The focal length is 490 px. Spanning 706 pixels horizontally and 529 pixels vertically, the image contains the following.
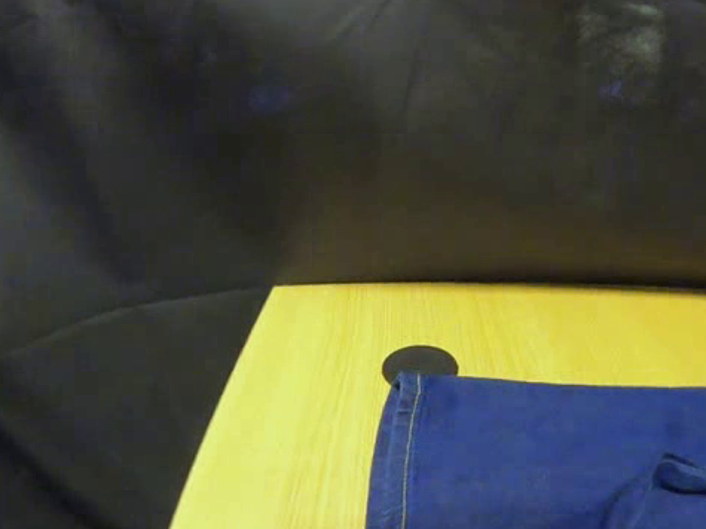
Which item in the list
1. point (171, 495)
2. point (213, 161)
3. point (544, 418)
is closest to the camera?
point (544, 418)

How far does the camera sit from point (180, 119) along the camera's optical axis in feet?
1.16

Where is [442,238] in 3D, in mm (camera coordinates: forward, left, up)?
(416, -78, 28)

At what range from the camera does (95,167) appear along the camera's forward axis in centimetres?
36.6

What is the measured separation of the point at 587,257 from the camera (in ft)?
1.34

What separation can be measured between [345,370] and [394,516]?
0.486 ft

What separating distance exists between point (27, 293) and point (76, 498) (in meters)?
0.31

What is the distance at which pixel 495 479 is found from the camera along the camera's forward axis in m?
0.23

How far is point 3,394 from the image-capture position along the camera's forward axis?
40.9cm

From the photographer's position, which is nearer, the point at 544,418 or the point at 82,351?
the point at 544,418

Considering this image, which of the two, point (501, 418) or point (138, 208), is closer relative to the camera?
point (501, 418)

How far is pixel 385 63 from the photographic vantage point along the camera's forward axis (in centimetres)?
32.9

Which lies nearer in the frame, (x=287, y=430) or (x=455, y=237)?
(x=287, y=430)

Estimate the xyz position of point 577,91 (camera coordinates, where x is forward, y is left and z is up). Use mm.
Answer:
(320, -164, 163)

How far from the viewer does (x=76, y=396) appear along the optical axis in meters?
0.45

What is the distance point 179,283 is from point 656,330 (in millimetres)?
446

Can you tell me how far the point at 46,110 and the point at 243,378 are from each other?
318 mm

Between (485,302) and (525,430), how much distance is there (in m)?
0.18

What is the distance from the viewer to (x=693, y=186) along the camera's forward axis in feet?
1.14

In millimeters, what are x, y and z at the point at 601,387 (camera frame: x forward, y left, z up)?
(287, -172, -90)

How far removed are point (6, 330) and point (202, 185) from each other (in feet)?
0.89

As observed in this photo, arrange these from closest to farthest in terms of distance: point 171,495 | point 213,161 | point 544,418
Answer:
point 544,418, point 213,161, point 171,495

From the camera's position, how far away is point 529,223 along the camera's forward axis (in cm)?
39.7
